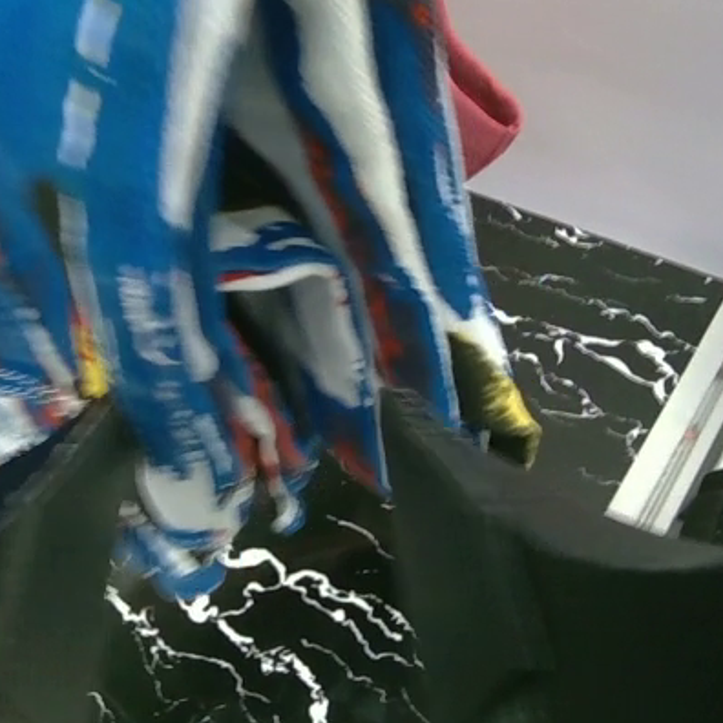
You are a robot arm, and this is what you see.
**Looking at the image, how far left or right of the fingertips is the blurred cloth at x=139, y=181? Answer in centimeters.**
left by 1.7 cm

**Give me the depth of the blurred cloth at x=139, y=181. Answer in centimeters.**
approx. 10.1 cm

